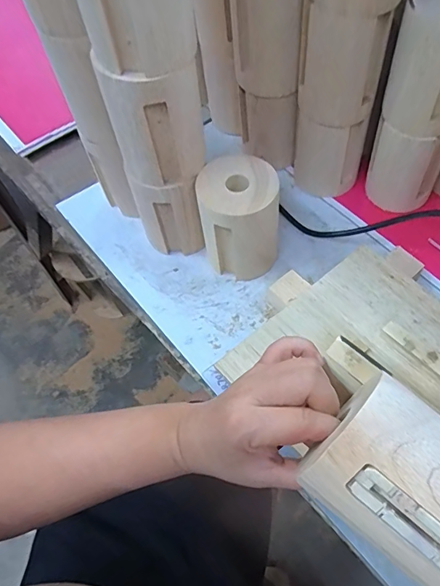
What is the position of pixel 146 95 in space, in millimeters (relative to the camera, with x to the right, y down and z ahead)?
(-53, -148, 376)

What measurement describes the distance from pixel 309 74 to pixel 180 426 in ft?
1.191

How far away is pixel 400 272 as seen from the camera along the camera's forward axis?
44.6 centimetres

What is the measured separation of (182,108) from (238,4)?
14.9 cm

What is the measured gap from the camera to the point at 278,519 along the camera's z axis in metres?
0.894

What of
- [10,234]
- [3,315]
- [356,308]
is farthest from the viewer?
[10,234]

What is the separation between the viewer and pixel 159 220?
48.7 cm

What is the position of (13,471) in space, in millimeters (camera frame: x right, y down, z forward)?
(-126, 113, 271)

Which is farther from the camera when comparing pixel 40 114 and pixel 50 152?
pixel 40 114

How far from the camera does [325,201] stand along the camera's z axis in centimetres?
55.4

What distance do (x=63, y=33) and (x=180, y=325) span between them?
0.870ft

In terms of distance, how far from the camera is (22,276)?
1451mm

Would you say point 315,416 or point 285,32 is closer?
point 315,416

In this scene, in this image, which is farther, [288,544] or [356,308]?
[288,544]

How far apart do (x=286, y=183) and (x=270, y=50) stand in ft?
0.496

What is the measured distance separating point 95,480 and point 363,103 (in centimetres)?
42.7

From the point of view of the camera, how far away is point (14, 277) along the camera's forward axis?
57.04 inches

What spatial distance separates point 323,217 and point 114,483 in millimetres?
389

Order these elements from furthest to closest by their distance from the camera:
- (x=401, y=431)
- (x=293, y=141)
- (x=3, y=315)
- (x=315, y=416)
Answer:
(x=3, y=315) > (x=293, y=141) > (x=315, y=416) > (x=401, y=431)

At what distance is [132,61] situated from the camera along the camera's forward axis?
36.5 cm

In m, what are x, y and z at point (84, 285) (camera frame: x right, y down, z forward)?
(-0.401, -0.006, 1.395)

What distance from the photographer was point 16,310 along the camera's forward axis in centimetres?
137.6

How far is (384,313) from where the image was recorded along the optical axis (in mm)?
417
